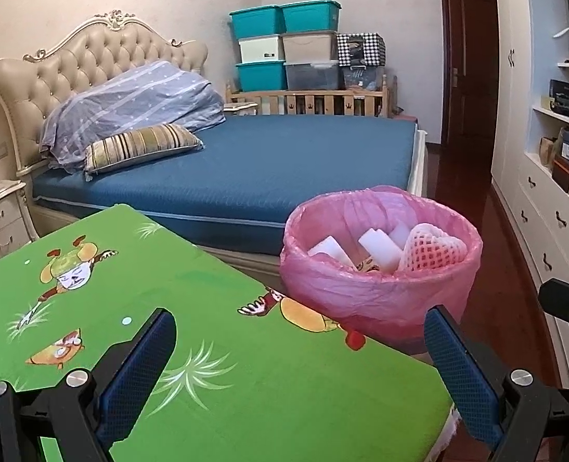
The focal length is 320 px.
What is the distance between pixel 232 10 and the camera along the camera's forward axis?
305.4cm

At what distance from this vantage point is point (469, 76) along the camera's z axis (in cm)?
280.4

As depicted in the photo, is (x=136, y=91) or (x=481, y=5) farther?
(x=481, y=5)

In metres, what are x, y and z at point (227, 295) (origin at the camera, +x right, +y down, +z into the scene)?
(-0.056, 0.063, 0.306)

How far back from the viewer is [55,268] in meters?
0.356

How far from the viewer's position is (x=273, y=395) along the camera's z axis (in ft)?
0.668

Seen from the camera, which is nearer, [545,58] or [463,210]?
[545,58]

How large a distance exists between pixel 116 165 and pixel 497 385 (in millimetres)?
1417

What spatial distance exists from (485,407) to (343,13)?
4.252m

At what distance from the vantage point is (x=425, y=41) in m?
3.013

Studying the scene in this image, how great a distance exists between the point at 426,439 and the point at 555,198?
1.412 m

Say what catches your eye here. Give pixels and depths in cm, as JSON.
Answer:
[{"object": "pink bag", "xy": [377, 291], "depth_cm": 26.5}, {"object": "white wardrobe", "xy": [559, 152], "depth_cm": 99.7}, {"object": "table", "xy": [206, 426], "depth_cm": 18.1}]

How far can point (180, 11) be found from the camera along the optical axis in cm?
237.9

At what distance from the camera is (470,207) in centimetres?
208.7

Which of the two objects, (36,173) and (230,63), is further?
(230,63)

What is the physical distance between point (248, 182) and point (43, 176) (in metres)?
1.356

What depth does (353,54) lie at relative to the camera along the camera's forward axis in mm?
2672

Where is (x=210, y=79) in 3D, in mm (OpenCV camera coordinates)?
(-769, -1544, 2968)
